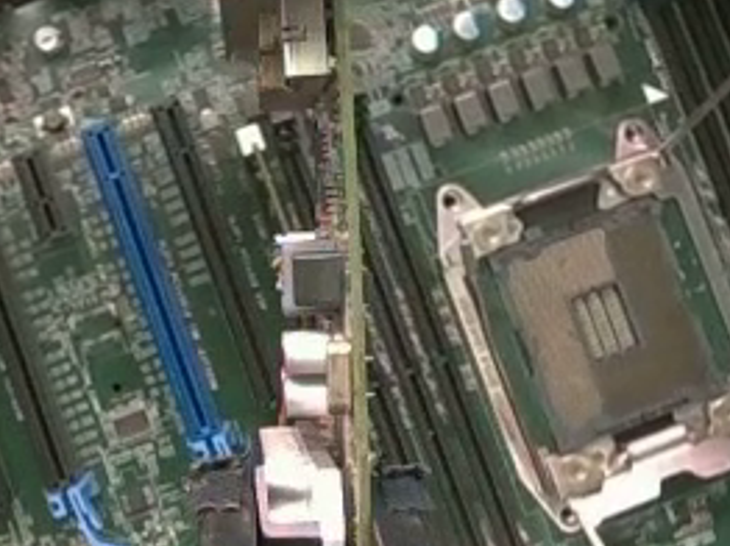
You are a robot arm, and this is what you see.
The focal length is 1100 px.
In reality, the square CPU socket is 4.9 centimeters wide.
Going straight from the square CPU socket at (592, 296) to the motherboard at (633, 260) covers 1.6 centimeters.
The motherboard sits 30.9 centimeters from the camera.
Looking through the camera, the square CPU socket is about 30.8 centimeters away.
